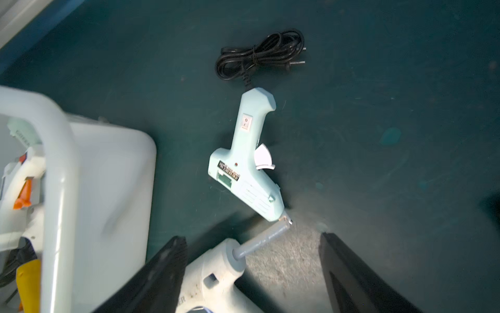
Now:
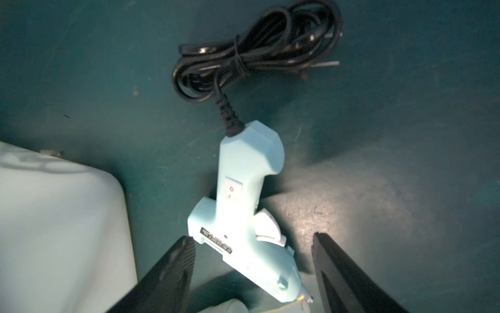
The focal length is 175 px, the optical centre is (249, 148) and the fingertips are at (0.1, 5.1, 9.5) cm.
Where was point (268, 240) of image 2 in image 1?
[264, 167]
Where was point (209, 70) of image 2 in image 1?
[236, 63]
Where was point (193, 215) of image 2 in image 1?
[213, 155]
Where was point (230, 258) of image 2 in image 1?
[236, 186]
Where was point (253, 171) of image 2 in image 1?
[260, 108]
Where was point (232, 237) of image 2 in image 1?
[241, 164]
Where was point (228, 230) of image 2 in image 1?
[238, 158]
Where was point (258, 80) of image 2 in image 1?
[262, 72]
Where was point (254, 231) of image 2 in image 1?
[255, 163]
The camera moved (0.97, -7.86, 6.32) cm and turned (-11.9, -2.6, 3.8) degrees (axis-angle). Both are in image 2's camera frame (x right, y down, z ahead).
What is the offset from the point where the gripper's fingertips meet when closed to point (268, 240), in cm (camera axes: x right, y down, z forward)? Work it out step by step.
Match in image 1: (264, 167)
Lens distortion: small
Without the rotation = (264, 167) rotated by (11.9, 2.6, -3.8) degrees = (272, 129)
Shift in y = 129 − 240 = -111 px
Pixels from centre = 129 − 148 = -19 px
Depth = (focal length × move down − pixels from centre × move ahead) / shift = (175 × (-7.86) − (-19) × 6.32) / (-111) = (-1375.5 − (-120.08)) / (-111) = -1255.42 / (-111) = 11.3 cm
Right of the camera ≈ 1.2 cm
Down from the camera ≈ 5.6 cm
From the fingertips = (right, down, depth) − fingertips = (1.2, 5.6, 11.3) − (0.1, 5.1, 9.5) = (1.1, 0.5, 1.8) cm
Between the fingers? maybe
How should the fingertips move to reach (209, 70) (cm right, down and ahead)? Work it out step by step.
Match in image 1: (236, 63)
Lens distortion: small, but non-square pixels can throw off triangulation
Estimated depth ≈ 9.9 cm
Right of the camera ≈ -2.3 cm
Down from the camera ≈ -4.1 cm
From the fingertips = (right, down, depth) − fingertips = (-2.3, -4.1, 9.9) − (0.1, 5.1, 9.5) = (-2.4, -9.2, 0.4) cm
Between the fingers? no
